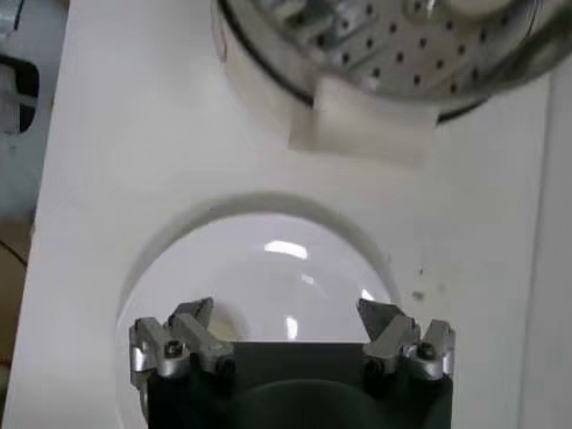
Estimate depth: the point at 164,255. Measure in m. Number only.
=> 0.39
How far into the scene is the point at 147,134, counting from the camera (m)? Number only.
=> 0.42
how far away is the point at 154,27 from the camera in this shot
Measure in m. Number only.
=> 0.42
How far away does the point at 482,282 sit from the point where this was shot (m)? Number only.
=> 0.48
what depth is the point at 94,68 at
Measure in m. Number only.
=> 0.41
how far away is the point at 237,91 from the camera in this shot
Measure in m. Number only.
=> 0.44
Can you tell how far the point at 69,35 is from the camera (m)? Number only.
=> 0.41
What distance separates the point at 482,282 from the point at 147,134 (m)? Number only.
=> 0.44
